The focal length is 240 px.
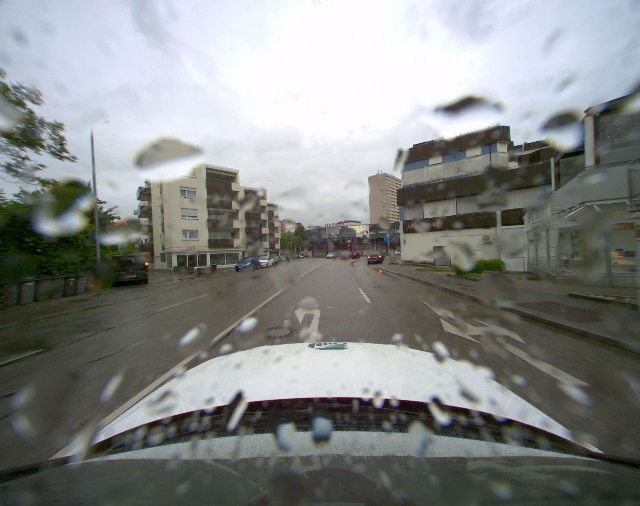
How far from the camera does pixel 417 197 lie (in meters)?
28.9

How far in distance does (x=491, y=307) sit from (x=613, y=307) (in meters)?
2.22

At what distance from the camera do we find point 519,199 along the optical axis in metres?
23.9

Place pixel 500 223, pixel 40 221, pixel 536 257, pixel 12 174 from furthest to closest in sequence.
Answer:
1. pixel 500 223
2. pixel 536 257
3. pixel 40 221
4. pixel 12 174

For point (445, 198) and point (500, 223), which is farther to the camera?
point (445, 198)

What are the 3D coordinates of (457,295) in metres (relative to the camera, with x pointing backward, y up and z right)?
(-8.22, -1.49, 4.55)

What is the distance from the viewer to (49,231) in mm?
10829

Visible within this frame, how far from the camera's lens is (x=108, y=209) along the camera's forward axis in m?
26.1

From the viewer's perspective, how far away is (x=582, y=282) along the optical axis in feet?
29.7

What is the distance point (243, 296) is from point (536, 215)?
1474 cm

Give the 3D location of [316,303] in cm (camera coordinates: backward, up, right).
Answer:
(-712, -151, -24)

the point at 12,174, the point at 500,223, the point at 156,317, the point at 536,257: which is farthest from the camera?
the point at 500,223

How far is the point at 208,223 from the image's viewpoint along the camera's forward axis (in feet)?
107

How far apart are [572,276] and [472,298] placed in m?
5.13

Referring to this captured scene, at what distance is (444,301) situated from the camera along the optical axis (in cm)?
732

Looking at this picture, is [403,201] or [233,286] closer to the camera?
[233,286]

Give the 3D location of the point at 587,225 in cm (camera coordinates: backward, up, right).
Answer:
(-899, 98, 986)

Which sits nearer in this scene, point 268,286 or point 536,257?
point 268,286

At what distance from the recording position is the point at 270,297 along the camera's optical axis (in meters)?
8.17

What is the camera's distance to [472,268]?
11501mm

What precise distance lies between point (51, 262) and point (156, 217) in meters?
29.2

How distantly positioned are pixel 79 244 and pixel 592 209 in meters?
23.8

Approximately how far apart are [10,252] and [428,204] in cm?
3178
